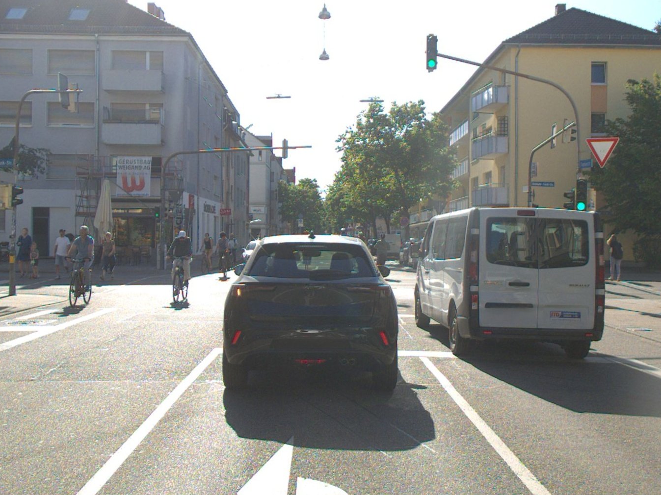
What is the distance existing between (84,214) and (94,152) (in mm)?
4181

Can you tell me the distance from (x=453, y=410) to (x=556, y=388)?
169 cm

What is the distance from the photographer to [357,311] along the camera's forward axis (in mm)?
7497

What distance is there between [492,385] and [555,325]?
1981 millimetres

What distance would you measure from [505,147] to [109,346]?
37011mm

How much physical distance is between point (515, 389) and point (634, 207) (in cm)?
3335

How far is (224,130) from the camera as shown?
63.5m

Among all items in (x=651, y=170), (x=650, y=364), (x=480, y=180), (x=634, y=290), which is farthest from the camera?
(x=480, y=180)

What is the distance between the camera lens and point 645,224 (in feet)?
130

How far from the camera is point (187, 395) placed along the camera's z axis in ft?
24.9

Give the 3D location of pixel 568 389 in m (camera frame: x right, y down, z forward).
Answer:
(2.53, 1.44, 8.41)

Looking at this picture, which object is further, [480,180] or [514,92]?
[480,180]

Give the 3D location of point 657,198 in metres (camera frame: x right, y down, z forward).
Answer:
(15.24, -2.18, 36.69)

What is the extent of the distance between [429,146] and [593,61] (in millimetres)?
10976

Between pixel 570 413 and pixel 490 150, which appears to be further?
pixel 490 150

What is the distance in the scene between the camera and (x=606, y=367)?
9.90 metres

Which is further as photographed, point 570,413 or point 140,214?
point 140,214

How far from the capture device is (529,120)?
4491cm

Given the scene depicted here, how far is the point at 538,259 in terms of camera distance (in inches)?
394

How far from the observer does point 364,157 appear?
5464 centimetres

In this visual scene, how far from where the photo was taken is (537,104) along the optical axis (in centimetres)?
4491

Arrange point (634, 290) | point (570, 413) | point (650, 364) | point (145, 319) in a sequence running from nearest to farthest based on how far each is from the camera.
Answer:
1. point (570, 413)
2. point (650, 364)
3. point (145, 319)
4. point (634, 290)

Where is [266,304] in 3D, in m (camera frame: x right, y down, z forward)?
(-0.62, 0.52, 7.59)
